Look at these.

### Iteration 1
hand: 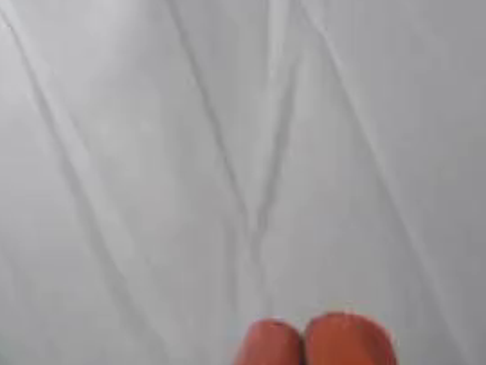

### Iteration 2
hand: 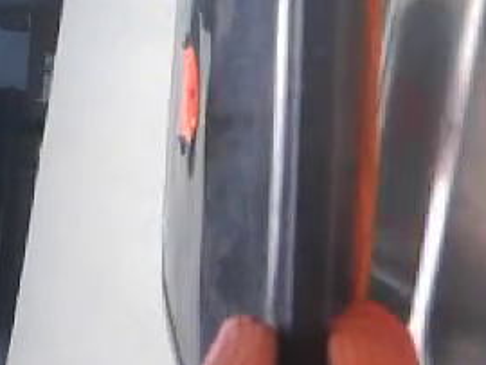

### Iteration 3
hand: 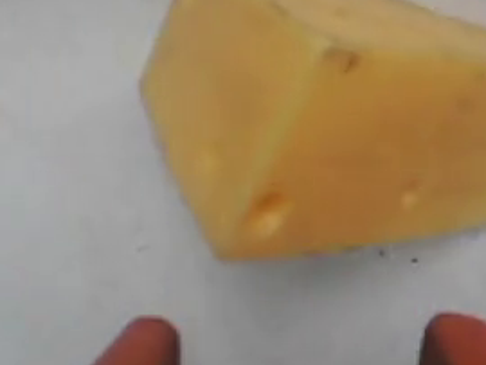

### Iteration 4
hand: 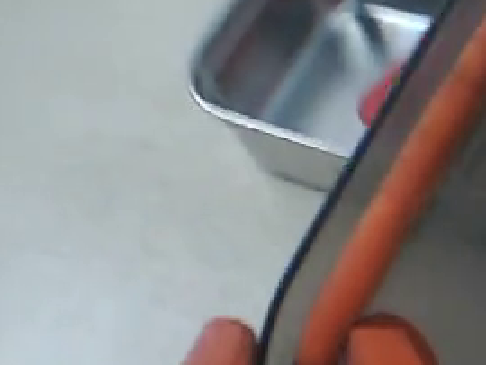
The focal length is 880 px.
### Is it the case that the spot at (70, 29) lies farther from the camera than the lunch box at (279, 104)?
yes

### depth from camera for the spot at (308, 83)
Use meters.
0.512 m

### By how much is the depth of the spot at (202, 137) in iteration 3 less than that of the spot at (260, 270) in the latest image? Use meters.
0.320 m

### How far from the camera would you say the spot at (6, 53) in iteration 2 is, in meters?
2.203 m

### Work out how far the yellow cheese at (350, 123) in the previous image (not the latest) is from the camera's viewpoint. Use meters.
0.119 m

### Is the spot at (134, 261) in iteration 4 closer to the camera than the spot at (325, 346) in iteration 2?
no

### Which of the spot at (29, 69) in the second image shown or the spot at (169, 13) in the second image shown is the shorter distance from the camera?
the spot at (169, 13) in the second image shown

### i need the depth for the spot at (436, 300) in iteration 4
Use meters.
0.115 m

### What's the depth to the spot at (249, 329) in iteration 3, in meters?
0.182 m

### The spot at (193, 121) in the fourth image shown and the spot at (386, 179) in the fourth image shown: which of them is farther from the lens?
the spot at (193, 121) in the fourth image shown

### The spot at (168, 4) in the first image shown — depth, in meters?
0.753 m

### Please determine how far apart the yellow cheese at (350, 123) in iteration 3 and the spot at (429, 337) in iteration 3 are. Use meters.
0.030 m

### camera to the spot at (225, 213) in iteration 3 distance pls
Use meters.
0.122 m

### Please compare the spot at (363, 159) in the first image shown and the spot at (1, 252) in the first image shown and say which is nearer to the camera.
the spot at (363, 159) in the first image shown

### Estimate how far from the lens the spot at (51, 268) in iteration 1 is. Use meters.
0.876 m

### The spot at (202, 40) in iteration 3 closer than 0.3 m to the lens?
yes

